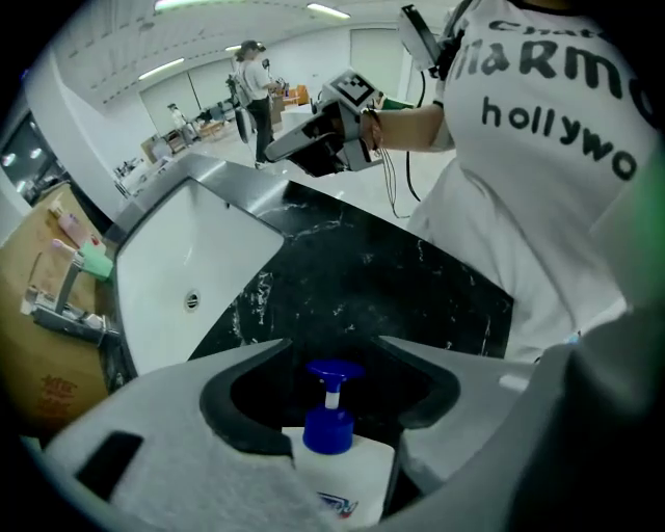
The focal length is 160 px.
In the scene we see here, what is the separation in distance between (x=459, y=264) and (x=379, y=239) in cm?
10.4

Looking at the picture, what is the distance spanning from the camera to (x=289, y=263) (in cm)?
16.5

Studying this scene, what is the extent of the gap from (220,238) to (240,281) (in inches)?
4.29

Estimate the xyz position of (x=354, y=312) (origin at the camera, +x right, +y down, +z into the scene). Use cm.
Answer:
(2.1, 4.8, 13.9)

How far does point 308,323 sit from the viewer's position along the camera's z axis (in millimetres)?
134

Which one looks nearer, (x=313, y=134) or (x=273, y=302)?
(x=273, y=302)

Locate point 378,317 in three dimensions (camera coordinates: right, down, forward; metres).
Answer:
(0.042, 0.053, 0.135)

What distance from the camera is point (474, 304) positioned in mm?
134

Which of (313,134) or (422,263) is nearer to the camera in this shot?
(422,263)

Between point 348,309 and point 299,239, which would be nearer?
point 348,309

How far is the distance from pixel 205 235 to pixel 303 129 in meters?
0.327

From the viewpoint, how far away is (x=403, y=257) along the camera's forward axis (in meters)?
0.165

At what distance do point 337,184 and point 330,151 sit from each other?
1593mm

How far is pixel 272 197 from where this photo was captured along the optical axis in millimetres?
222

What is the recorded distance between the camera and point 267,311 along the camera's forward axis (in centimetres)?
14.0

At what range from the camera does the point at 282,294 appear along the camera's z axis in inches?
5.84

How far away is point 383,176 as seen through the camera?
5.672 feet

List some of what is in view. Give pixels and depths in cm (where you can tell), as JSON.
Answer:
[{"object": "white sink basin", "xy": [197, 271], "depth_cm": 31.7}, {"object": "black marble counter", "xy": [364, 280], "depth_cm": 15.4}, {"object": "faucet", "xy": [68, 311]}, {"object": "white bottle", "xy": [340, 469]}, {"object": "cardboard box", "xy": [41, 353]}]
